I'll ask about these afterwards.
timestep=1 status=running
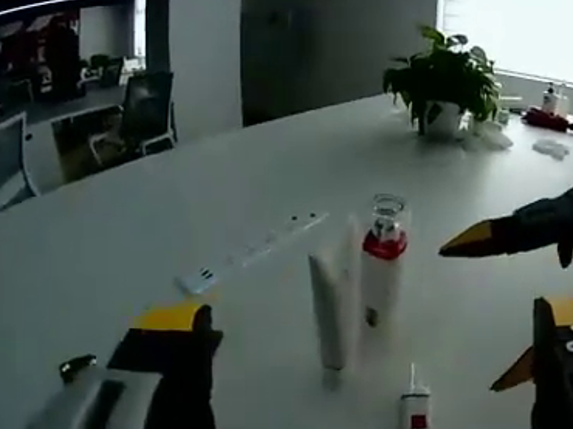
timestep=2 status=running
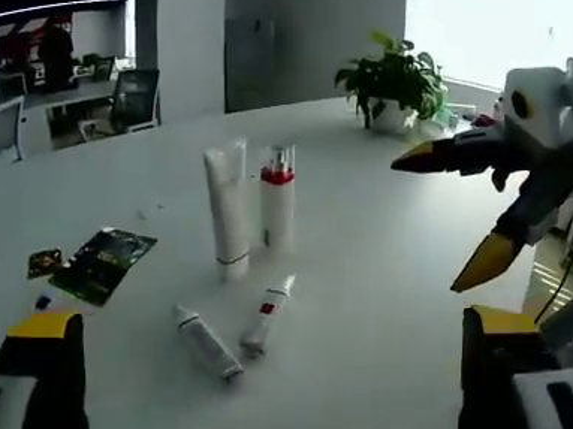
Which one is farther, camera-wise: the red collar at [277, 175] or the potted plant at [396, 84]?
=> The potted plant.
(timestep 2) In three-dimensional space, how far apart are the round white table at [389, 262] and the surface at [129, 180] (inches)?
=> 23 inches.
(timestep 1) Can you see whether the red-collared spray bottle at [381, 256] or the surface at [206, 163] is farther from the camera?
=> The surface at [206, 163].
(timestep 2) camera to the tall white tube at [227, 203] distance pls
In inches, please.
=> 14 inches.
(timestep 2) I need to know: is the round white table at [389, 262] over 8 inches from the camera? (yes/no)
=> Yes.
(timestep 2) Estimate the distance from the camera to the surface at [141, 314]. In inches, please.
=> 14 inches.
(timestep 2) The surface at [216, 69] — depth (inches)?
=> 114 inches.
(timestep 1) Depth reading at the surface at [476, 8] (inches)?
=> 69 inches.
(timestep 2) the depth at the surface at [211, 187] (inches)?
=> 13 inches.
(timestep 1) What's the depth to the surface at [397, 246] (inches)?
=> 12 inches.
